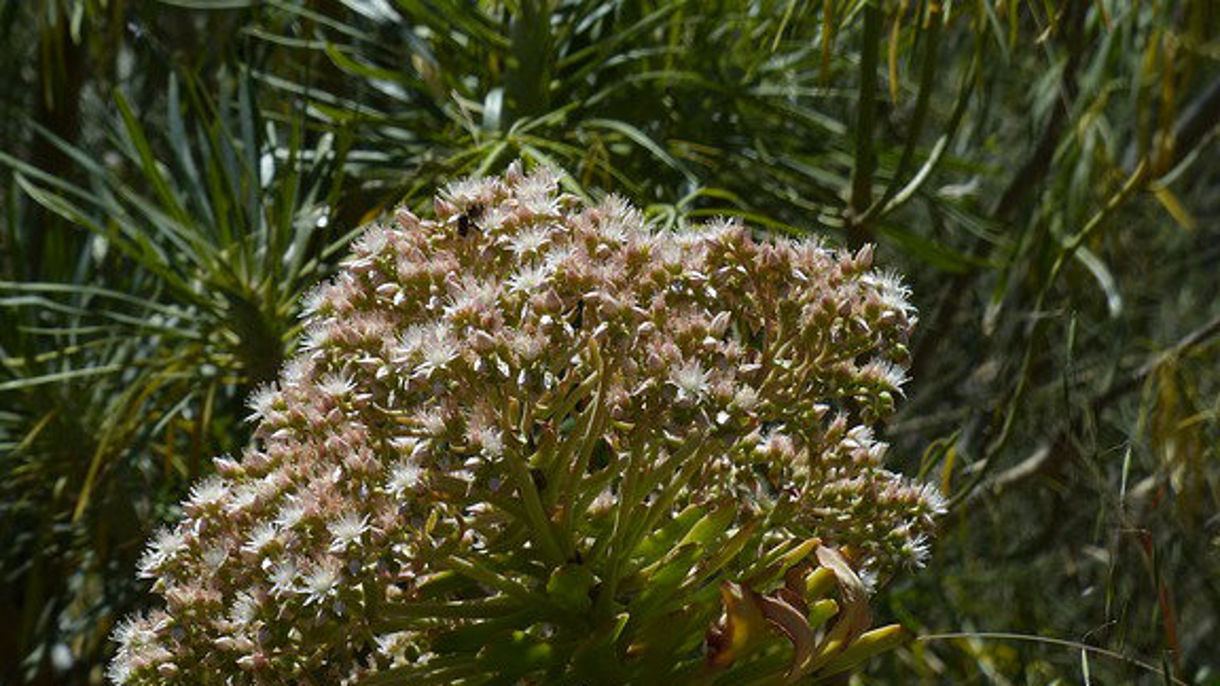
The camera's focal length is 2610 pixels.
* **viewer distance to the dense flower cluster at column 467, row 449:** 28 in
